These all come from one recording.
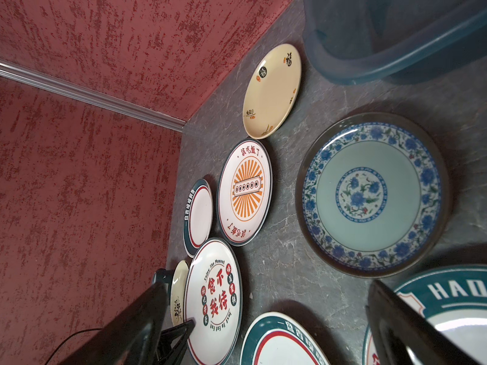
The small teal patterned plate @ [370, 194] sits 15.8 centimetres from the gripper's fingertips.
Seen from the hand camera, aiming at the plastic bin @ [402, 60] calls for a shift up.
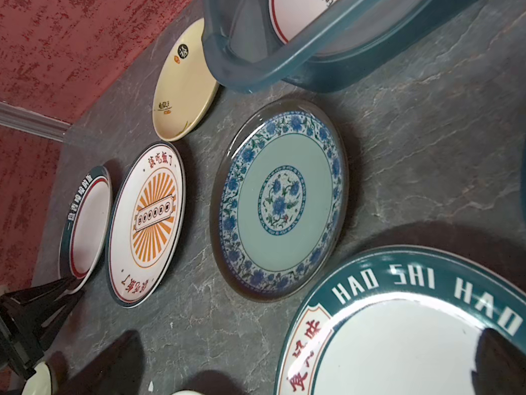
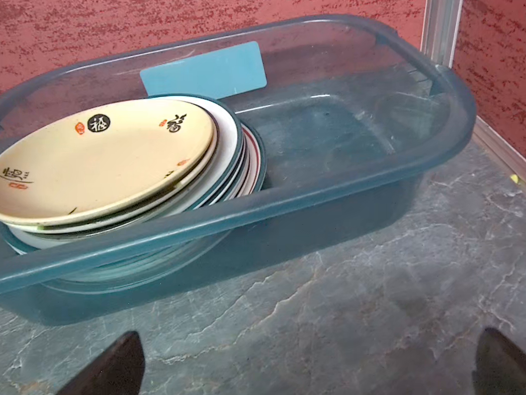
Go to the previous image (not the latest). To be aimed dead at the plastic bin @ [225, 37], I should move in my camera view up.
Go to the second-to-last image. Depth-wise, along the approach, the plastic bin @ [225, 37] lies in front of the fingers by 20.0 centimetres.
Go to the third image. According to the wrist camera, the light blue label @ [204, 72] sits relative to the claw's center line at 0.3 centimetres up.
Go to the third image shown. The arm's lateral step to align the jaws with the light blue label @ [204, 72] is 10.1 centimetres left.
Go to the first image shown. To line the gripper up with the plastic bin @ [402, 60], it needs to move 8.5 centimetres right.
